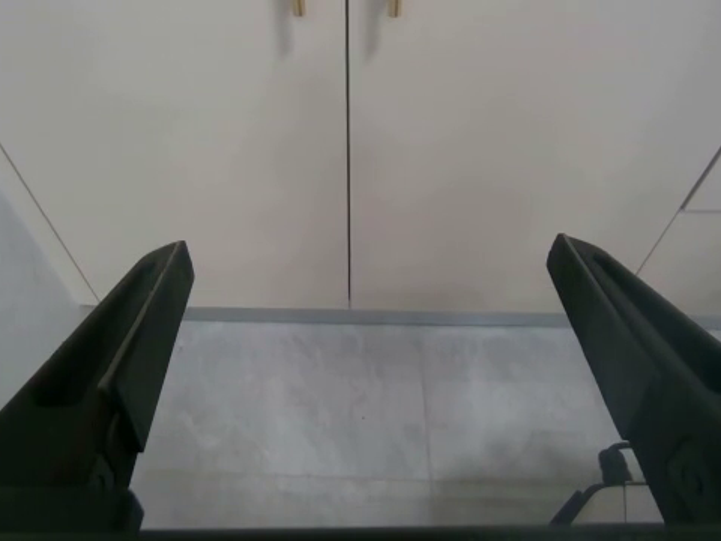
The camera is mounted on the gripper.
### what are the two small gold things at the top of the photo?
they're the handles on a pair of cupboard doors.

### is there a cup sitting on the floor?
no, there's no cup there

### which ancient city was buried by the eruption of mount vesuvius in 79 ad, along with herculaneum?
pompeii

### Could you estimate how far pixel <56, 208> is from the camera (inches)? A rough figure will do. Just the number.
23

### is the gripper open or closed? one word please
open

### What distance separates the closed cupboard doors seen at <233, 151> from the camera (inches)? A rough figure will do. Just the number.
21

